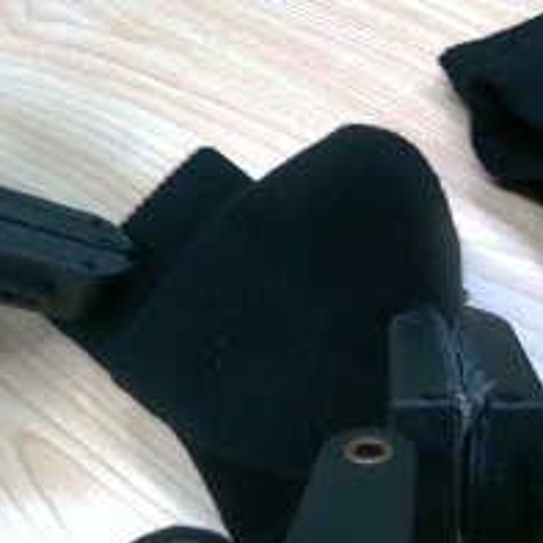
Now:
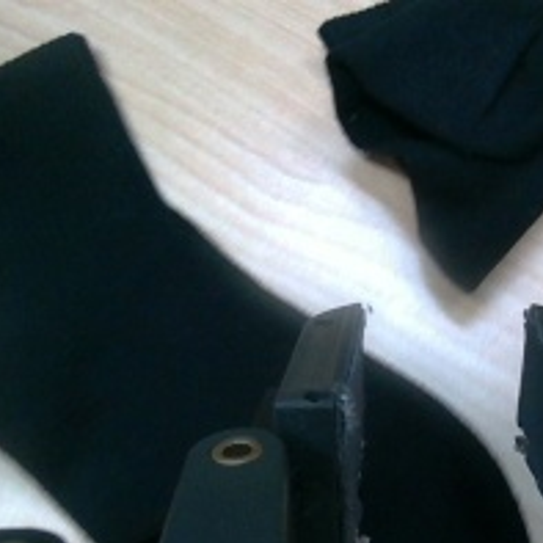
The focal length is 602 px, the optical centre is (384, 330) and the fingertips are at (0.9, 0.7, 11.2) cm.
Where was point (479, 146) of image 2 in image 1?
out of view
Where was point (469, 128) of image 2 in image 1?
out of view
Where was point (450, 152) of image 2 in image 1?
out of view
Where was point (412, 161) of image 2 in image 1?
out of view
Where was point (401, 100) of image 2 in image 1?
out of view
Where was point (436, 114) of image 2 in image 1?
out of view
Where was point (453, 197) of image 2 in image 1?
out of view
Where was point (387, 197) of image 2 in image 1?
[523, 224]
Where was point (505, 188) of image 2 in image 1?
out of view
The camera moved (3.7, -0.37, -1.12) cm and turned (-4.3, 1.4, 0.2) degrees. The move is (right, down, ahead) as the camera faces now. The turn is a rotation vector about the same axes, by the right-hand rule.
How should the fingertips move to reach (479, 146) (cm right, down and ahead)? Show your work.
Same point in image 1: out of view, so can't triangulate
Estimated depth ≈ 16.9 cm
Right of the camera = (x - centre x) * depth / focal length = (479 - 384) * 16.9 / 602 = 2.7 cm
Down from the camera = (y - centre y) * depth / focal length = (146 - 330) * 16.9 / 602 = -5.2 cm
Offset = (right, down, depth) - fingertips = (2.7, -5.2, 16.9) - (0.9, 0.7, 11.2) = (1.8, -5.9, 5.7) cm
Would the fingertips close on that exact spot? no
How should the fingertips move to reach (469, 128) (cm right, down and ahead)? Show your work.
Same point in image 1: out of view, so can't triangulate
Estimated depth ≈ 17.1 cm
Right of the camera = (x - centre x) * depth / focal length = (469 - 384) * 17.1 / 602 = 2.4 cm
Down from the camera = (y - centre y) * depth / focal length = (128 - 330) * 17.1 / 602 = -5.7 cm
Offset = (right, down, depth) - fingertips = (2.4, -5.7, 17.1) - (0.9, 0.7, 11.2) = (1.5, -6.4, 5.9) cm
Would the fingertips close on that exact spot? no
